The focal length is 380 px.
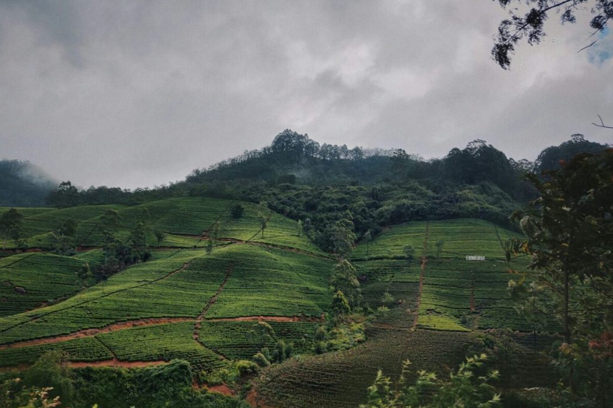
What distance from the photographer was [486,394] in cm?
741

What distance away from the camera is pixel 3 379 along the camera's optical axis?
978 inches

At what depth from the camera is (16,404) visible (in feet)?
34.2

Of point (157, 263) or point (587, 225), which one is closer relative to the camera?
point (587, 225)

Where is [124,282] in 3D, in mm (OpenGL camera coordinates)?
(-22662, -9793, -47363)

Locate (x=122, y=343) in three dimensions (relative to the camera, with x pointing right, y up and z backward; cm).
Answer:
(-1569, -1191, -3245)

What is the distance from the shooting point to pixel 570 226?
12640 mm

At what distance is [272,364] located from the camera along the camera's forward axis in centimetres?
3408

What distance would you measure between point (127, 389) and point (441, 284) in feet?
139

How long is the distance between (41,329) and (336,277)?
33338 millimetres

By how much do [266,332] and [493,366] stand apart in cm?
2058

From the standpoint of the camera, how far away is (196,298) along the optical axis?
4520 cm

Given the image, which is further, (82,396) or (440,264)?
(440,264)

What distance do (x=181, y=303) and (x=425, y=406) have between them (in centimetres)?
4141

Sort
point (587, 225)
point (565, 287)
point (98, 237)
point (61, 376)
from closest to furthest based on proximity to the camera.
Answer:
point (587, 225), point (565, 287), point (61, 376), point (98, 237)

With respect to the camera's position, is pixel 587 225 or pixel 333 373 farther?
pixel 333 373

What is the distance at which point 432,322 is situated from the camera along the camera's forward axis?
142 ft

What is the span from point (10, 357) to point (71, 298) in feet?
45.2

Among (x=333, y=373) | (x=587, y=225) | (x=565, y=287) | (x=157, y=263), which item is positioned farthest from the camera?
(x=157, y=263)

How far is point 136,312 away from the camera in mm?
38705

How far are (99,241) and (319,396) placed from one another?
185ft

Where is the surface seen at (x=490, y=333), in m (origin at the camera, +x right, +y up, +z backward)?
(18.37, -12.99, -38.01)

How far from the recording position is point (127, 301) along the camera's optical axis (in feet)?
133
